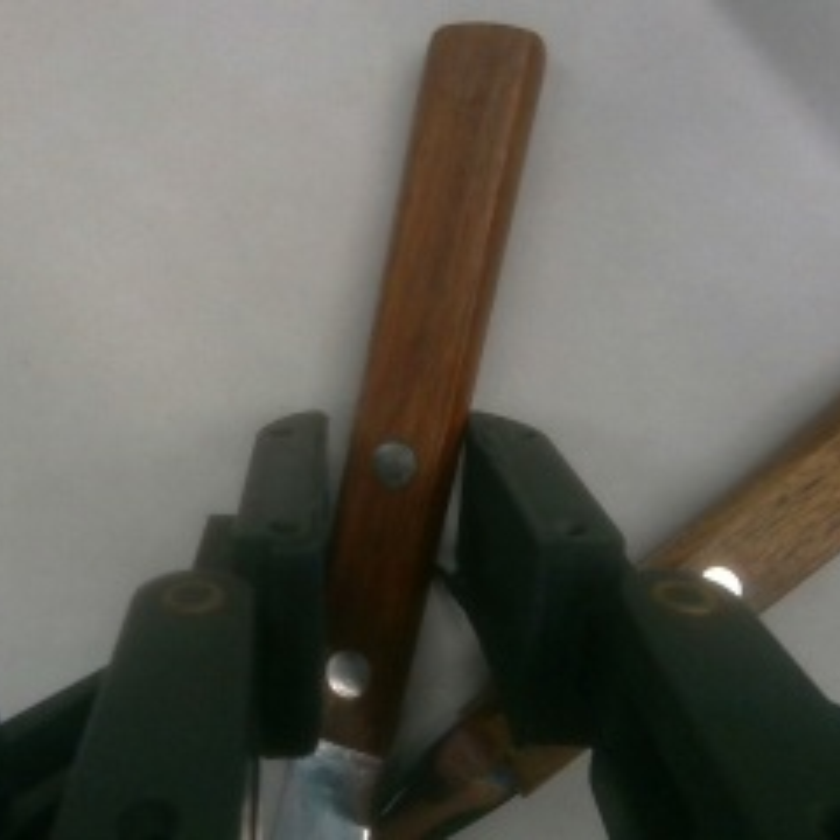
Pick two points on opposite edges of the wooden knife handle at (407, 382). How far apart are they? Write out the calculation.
True size ≈ 1.2 cm
Endpoints: (364, 373), (470, 396)
Size in the image = √((470 - 364)² + (396 - 373)²) = 108 px
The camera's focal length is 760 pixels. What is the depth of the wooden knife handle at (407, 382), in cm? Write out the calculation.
Depth = focal length × true size / size in the image = 760 × 1.2 / 108 = 8.4 cm
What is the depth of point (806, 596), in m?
0.113
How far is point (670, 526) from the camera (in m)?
0.113
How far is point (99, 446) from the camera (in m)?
0.112
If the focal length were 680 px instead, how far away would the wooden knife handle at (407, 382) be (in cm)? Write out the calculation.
Depth = focal length × true size / size in the image = 680 × 1.2 / 108 = 7.6 cm
